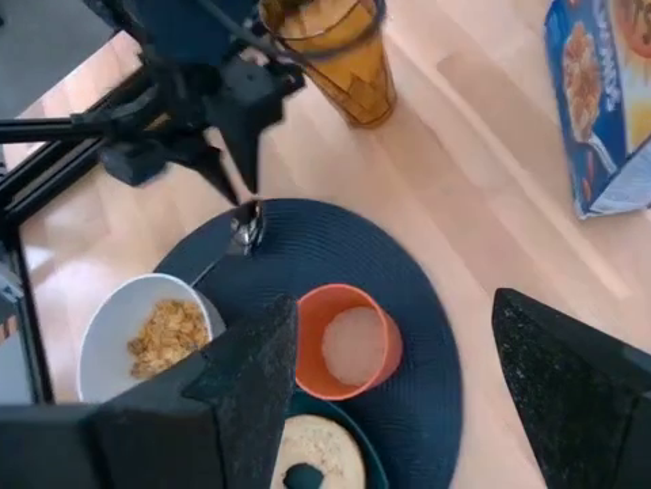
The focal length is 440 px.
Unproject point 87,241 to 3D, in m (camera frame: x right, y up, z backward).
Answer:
(-0.309, 0.004, -0.587)

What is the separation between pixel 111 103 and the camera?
62.4cm

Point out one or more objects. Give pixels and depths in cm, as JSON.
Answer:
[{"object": "thin handle", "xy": [206, 269], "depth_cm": 49.6}, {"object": "metal spoon", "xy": [242, 234], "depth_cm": 48.2}]

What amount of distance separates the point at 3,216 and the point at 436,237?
1.985ft

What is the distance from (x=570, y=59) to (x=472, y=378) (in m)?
0.28

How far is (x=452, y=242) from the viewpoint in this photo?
401mm

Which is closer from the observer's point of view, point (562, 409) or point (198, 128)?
point (562, 409)

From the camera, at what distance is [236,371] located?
0.07 meters

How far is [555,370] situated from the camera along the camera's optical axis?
2.94 inches

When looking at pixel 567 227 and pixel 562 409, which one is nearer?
pixel 562 409

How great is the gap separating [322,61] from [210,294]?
269 mm

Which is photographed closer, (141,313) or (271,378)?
(271,378)

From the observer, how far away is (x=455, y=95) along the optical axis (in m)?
0.44

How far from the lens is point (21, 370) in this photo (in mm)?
559

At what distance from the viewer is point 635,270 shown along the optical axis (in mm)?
336

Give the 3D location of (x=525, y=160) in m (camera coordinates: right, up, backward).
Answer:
(0.185, 0.077, -0.394)

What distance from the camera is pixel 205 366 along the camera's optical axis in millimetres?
71

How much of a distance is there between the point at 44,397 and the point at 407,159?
503mm
